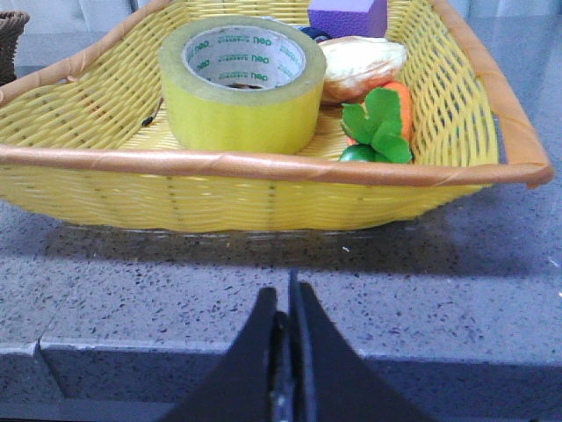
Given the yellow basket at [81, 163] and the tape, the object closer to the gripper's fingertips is the yellow basket.
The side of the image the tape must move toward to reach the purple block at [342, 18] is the right.
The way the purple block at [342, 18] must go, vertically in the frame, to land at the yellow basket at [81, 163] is down.
